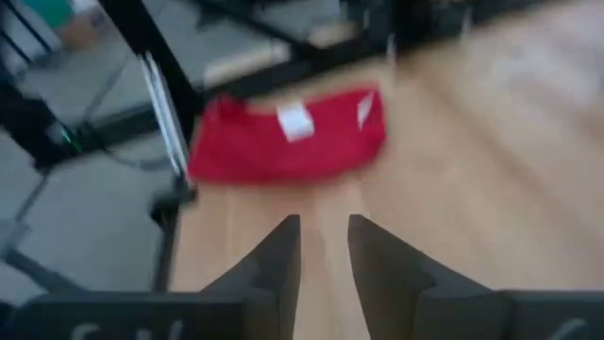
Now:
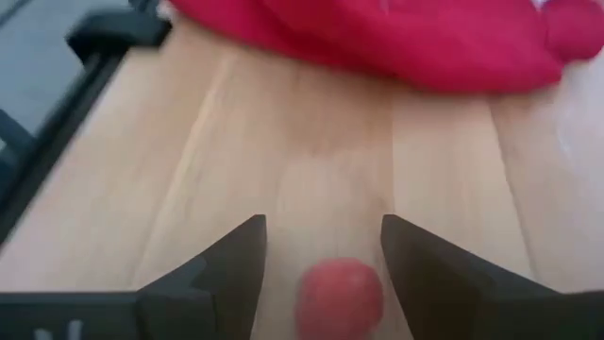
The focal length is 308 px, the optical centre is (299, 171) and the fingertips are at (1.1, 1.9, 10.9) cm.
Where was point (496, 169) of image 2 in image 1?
[361, 206]
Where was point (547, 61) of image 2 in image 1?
[365, 148]
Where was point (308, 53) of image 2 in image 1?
[263, 180]
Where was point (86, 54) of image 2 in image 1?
[158, 218]
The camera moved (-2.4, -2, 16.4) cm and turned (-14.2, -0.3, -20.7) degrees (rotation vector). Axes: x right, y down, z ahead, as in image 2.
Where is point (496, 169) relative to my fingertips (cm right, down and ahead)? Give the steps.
Same point in image 1: (361, 206)
Lens distortion: small
Without the rotation = (361, 206) rotated by (14.2, 0.3, 20.7) degrees = (360, 151)
Disparity in x = 360 - 496 = -136 px
Pixels from centre = 360 - 299 = 61 px
Depth = (focal length * move right - pixels from centre * move ahead) / disparity = (308 * (-2.4) - 61 * 16.4) / (-136) = (-739.2 - 1000.4) / (-136) = -1739.6 / (-136) = 12.8 cm
Right of the camera = (x - centre x) * depth / focal length = (496 - 299) * 12.8 / 308 = 8.2 cm
Down from the camera = (y - centre y) * depth / focal length = (169 - 171) * 12.8 / 308 = -0.1 cm
From the fingertips = (right, down, depth) - fingertips = (8.2, -0.1, 12.8) - (1.1, 1.9, 10.9) = (7.1, -2.0, 1.9) cm
Would closing now pinch that exact spot? no
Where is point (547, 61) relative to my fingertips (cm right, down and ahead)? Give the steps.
Same point in image 1: (365, 148)
Lens distortion: small
Without the rotation = (365, 148) rotated by (14.2, 0.3, 20.7) degrees = (387, 97)
Disparity in x = 387 - 547 = -160 px
Pixels from centre = 387 - 299 = 88 px
Depth = (focal length * move right - pixels from centre * move ahead) / disparity = (308 * (-2.4) - 88 * 16.4) / (-160) = (-739.2 - 1443.2) / (-160) = -2182.4 / (-160) = 13.6 cm
Right of the camera ≈ 11.2 cm
Down from the camera ≈ -4.9 cm
From the fingertips = (right, down, depth) - fingertips = (11.2, -4.9, 13.6) - (1.1, 1.9, 10.9) = (10.1, -6.8, 2.7) cm
Would closing now pinch that exact spot? no
